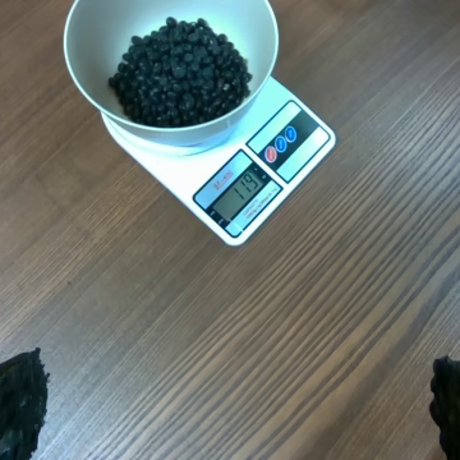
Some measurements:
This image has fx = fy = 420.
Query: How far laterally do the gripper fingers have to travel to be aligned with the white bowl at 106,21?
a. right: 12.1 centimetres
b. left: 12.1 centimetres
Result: b. left: 12.1 centimetres
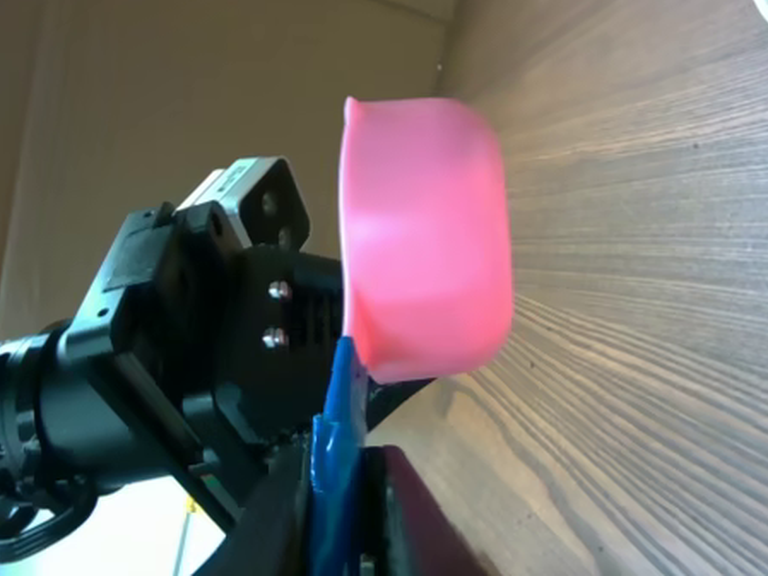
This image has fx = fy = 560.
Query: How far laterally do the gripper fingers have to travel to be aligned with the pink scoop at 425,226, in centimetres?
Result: Right: 1.6 centimetres.
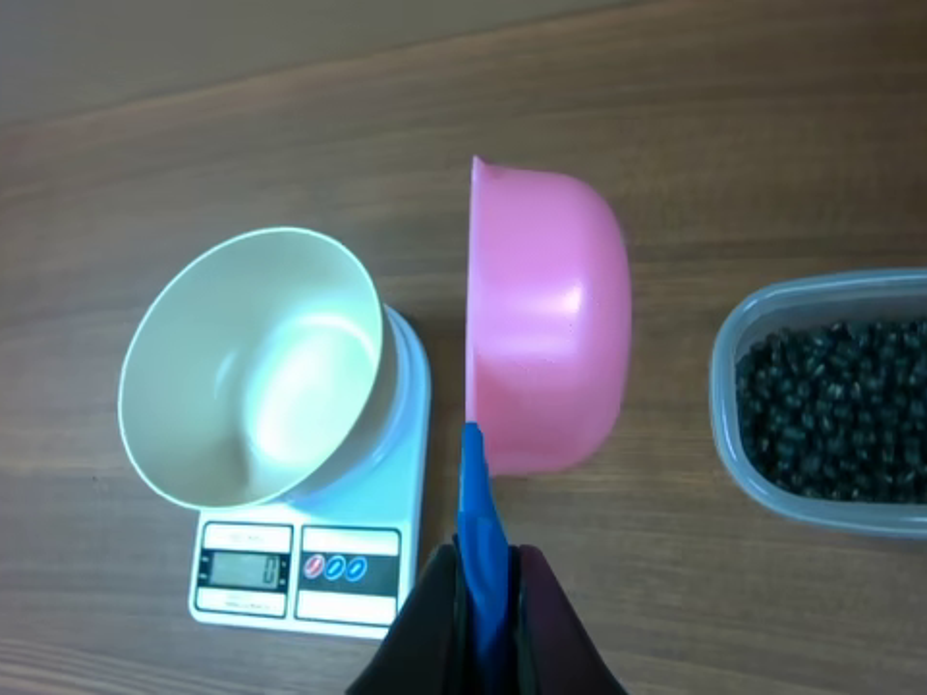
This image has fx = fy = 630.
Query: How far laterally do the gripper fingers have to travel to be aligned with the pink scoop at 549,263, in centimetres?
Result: Right: 1.0 centimetres.
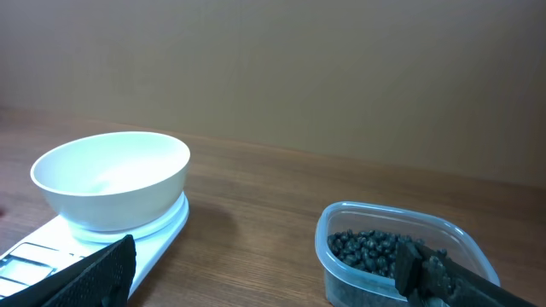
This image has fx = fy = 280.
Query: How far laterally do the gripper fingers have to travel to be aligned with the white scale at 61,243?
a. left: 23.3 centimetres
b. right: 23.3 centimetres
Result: a. left: 23.3 centimetres
